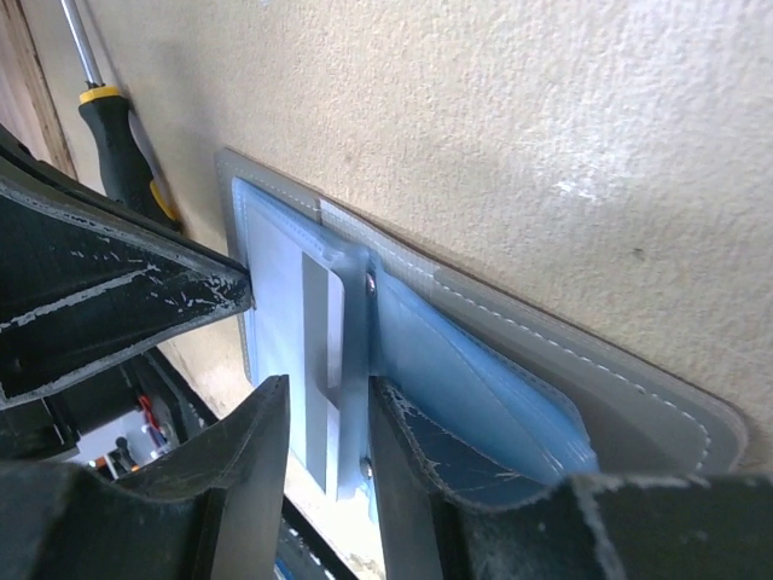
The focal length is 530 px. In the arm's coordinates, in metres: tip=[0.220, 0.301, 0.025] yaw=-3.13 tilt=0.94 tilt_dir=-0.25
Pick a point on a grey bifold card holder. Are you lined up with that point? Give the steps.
Grey bifold card holder: at (524, 387)
Going straight down, the gripper lands at: (332, 387)
Gap right in the picture: about 0.050 m
Gap up in the picture: about 0.034 m
Picture right, in the arm's axes = (cos(yaw), sin(yaw)) = (cos(-3.13), sin(-3.13)) = (-1.000, -0.012)
Picture up, in the arm's axes = (-sin(yaw), cos(yaw)) = (0.012, -1.000)
Move = gap right * picture right + gap up * picture up = 0.050 * (-1.000, -0.012) + 0.034 * (0.012, -1.000) = (-0.050, -0.035) m
Goal = tip + move = (0.220, 0.301) + (-0.050, -0.035) = (0.170, 0.266) m
Distance to move = sqrt((-0.050)^2 + (-0.035)^2) = 0.061 m
Lined up (within 0.02 m)? 0.061 >= 0.02, so no
